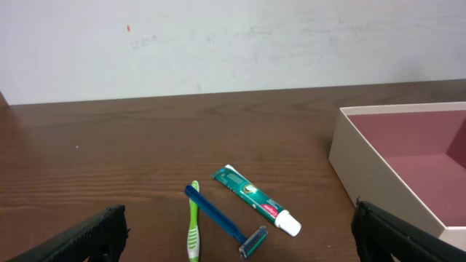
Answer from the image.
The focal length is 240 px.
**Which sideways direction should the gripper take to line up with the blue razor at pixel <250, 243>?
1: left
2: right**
2

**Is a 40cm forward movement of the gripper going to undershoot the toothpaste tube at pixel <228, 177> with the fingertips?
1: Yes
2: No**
2

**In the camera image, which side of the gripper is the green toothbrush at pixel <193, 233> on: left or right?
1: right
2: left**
2

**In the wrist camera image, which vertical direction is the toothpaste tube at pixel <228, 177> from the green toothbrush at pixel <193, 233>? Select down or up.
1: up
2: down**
1

